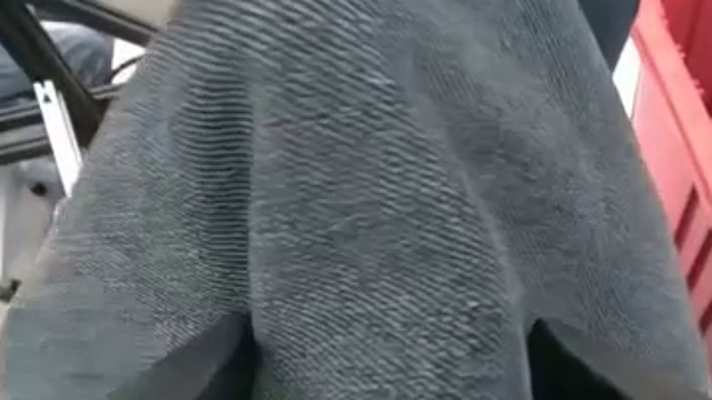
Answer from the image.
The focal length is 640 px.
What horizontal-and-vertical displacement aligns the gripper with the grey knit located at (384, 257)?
Roughly 0.2 centimeters to the left and 1.9 centimeters up.
